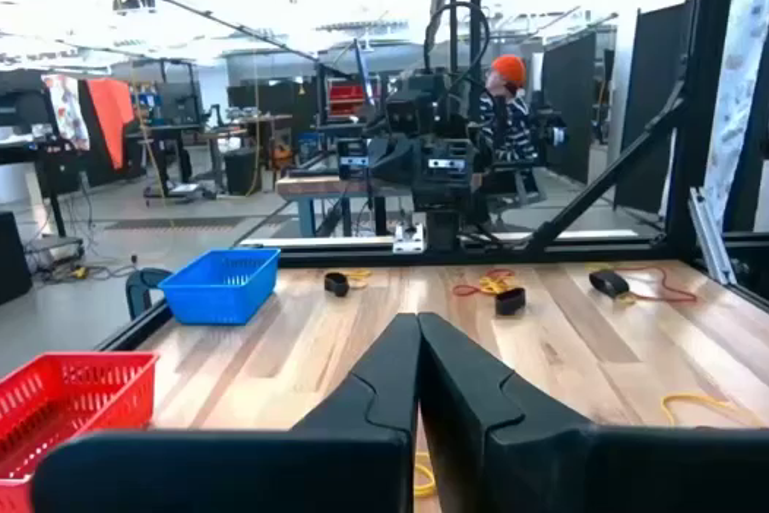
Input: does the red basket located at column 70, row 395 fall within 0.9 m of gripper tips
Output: yes
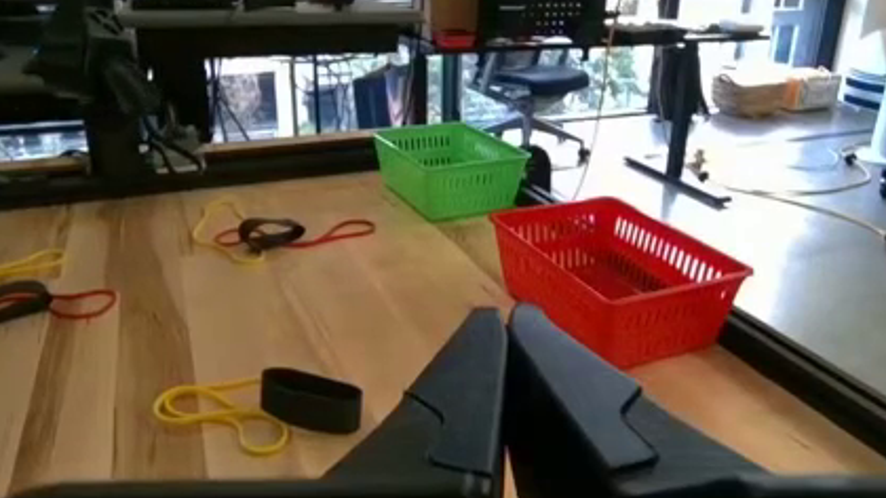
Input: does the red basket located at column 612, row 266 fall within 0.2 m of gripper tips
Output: no
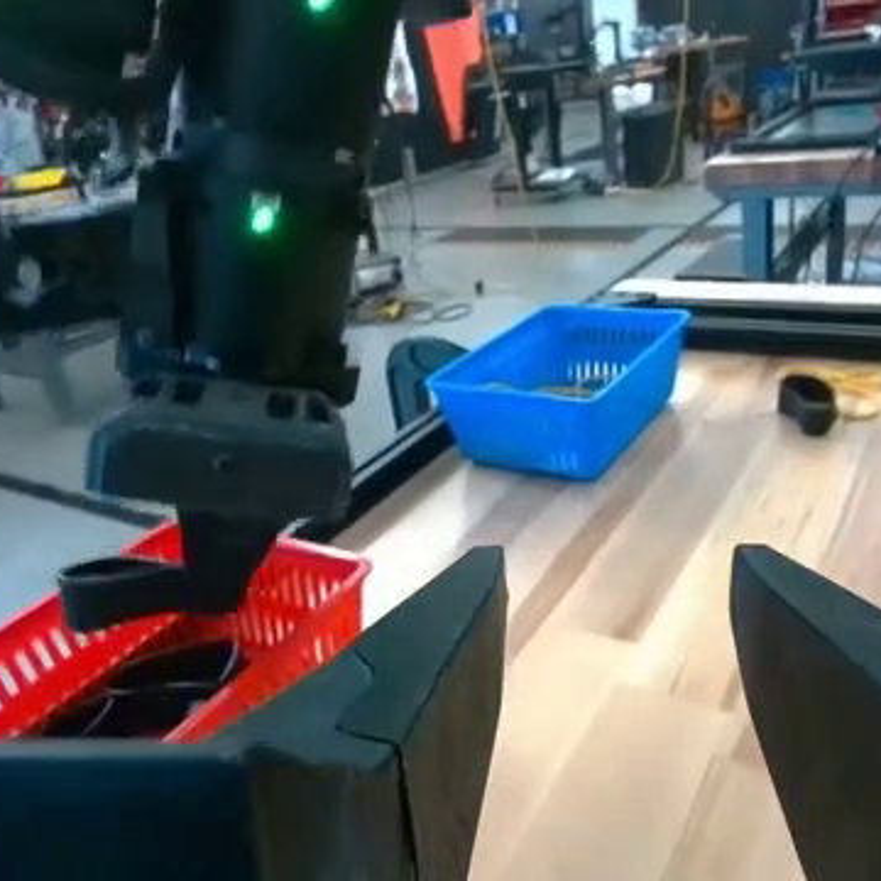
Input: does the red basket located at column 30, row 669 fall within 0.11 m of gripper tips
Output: no
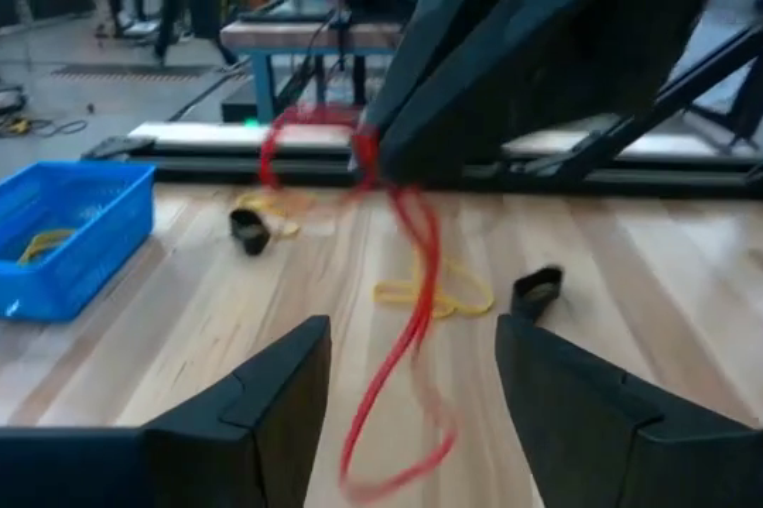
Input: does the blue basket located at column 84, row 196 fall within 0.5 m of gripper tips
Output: yes
